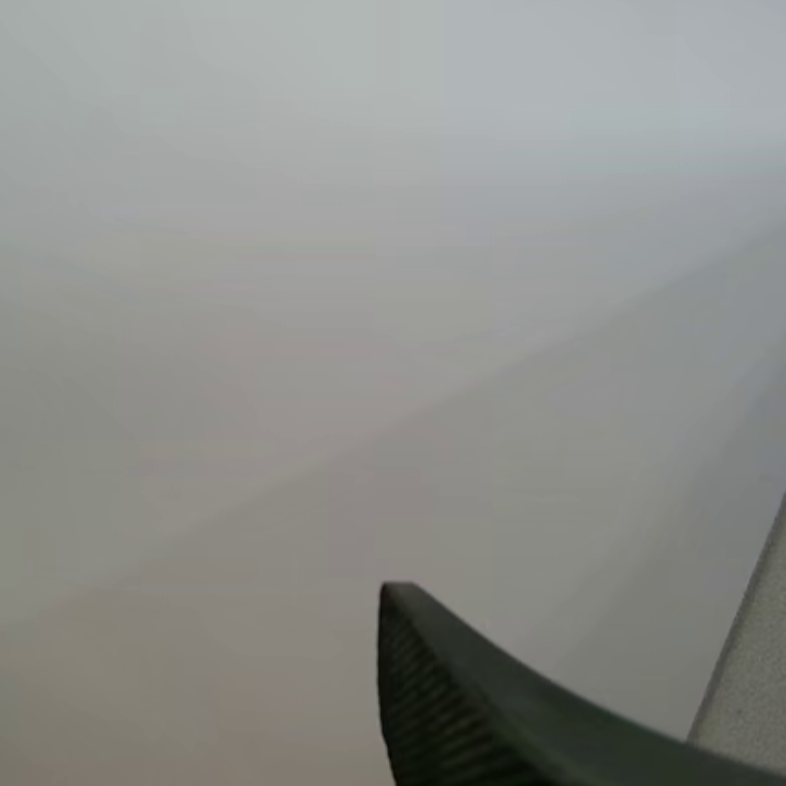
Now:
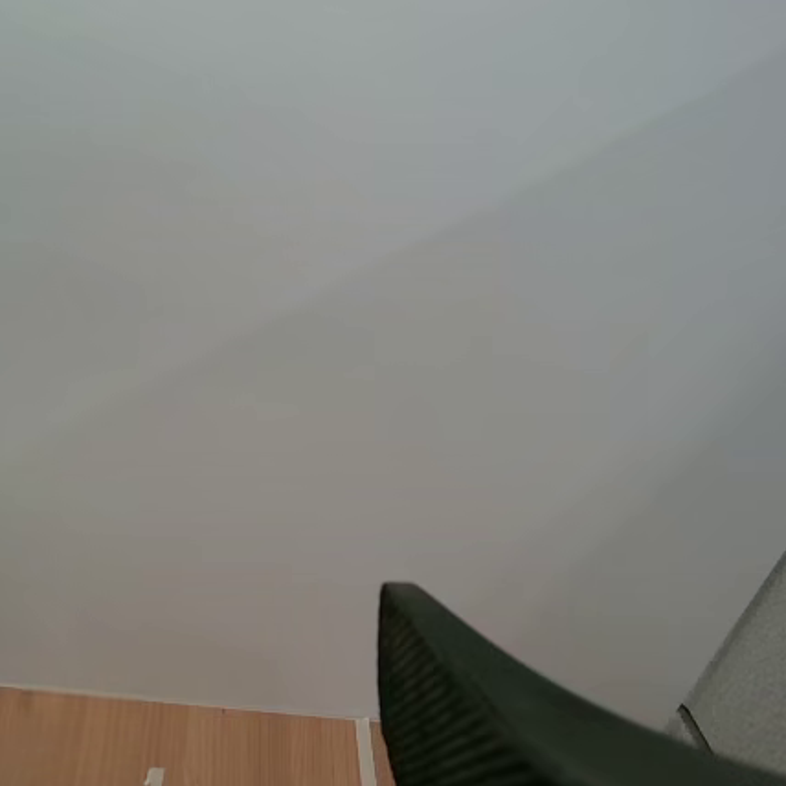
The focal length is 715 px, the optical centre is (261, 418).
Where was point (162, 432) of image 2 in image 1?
[133, 611]
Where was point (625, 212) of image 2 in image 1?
[515, 423]
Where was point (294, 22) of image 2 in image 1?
[249, 286]
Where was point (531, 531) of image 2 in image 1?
hidden
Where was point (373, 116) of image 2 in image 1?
[312, 352]
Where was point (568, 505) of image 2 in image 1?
hidden
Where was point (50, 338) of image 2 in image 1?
[38, 527]
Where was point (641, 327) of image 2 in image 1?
[541, 515]
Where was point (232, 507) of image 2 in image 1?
[195, 682]
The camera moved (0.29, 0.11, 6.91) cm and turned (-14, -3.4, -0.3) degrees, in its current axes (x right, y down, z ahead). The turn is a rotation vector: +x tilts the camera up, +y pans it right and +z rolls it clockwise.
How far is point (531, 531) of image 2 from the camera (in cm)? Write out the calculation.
Same point in image 1: hidden, so can't triangulate
Estimated depth ≈ 47.9 cm
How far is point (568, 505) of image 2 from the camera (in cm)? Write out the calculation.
Same point in image 1: hidden, so can't triangulate
Estimated depth ≈ 46.6 cm
